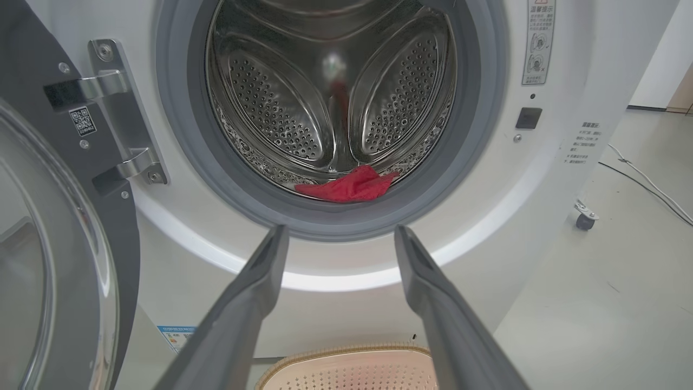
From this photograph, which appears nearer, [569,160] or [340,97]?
[569,160]

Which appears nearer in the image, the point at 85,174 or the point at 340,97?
the point at 85,174

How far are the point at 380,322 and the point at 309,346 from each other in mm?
128

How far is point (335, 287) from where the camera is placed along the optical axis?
0.356 m

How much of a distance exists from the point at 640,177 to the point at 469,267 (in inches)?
59.07

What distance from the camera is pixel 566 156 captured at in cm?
26.5

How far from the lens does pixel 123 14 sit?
0.199 meters

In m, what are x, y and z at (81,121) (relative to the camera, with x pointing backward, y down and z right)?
(-0.188, -0.050, -0.195)

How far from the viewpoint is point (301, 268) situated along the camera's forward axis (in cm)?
35.6

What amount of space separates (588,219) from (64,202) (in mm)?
1174

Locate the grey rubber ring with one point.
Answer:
(346,219)

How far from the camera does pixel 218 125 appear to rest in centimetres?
29.4

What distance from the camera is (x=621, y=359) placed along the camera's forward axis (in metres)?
0.490

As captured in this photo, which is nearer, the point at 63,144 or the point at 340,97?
the point at 63,144

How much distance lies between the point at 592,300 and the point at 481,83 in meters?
0.697

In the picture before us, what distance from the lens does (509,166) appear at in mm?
287

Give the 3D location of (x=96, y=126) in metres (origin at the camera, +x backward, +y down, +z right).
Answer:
(-0.202, -0.049, -0.195)

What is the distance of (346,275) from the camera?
361 mm
